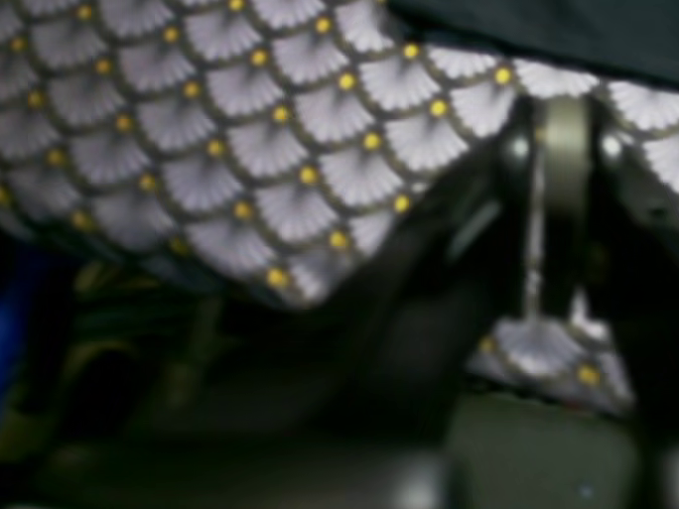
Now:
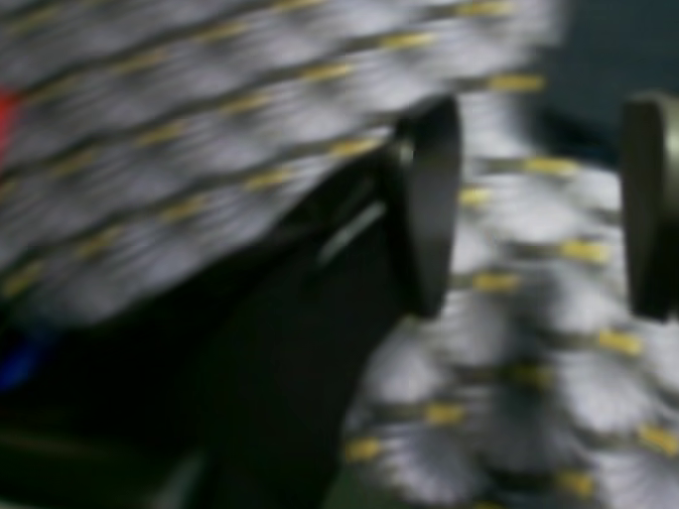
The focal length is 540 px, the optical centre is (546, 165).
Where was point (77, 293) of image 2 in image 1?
[51, 189]
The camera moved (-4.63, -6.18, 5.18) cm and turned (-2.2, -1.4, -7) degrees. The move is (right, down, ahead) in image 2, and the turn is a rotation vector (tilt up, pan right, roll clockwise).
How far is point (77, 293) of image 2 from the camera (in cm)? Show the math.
Match in image 1: (51, 189)
Lens distortion: small
With the camera's turn undone = (51, 189) rotated by (2.2, 1.4, 7) degrees = (76, 110)
Disparity in y = 110 - 293 = -183 px
Pixels from centre = 110 - 165 = -55 px
Depth = (focal length · move down - pixels from centre · move ahead) / disparity = (540 · (-6.18) - (-55) · 5.18) / (-183) = (-3337.2 - (-284.9)) / (-183) = -3052.3 / (-183) = 16.7 cm
